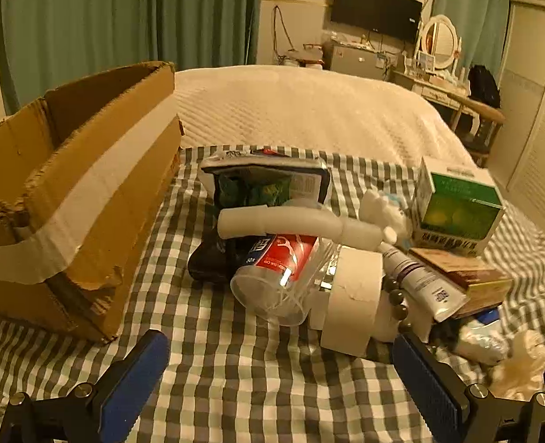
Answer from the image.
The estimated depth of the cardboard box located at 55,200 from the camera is 97 millimeters.
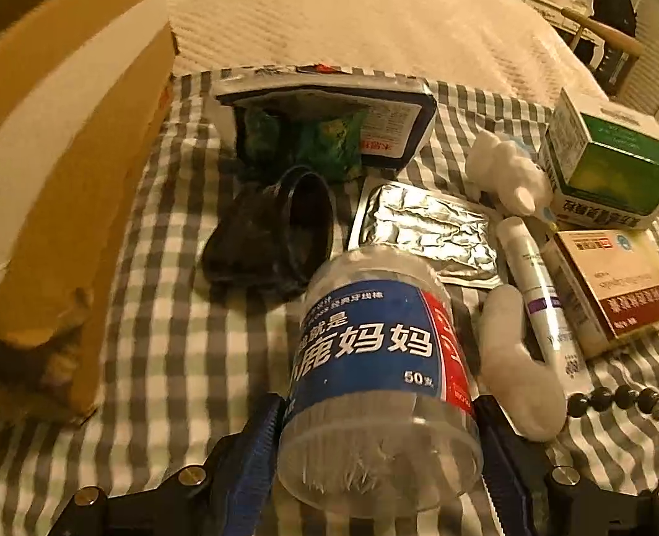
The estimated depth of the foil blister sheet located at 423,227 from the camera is 211 millimeters.
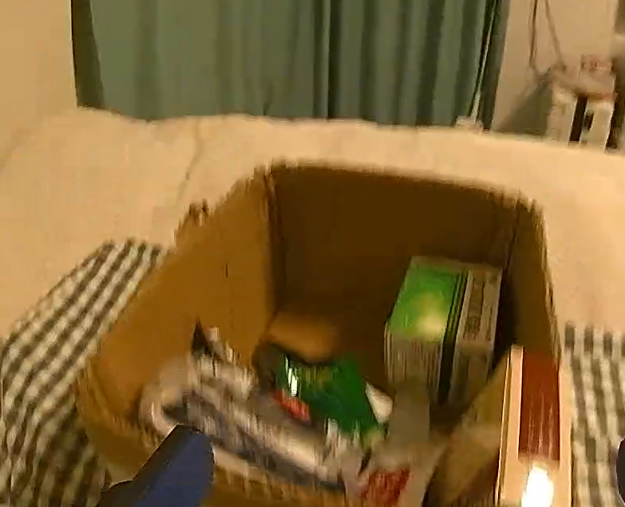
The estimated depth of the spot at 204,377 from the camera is 241 millimeters.
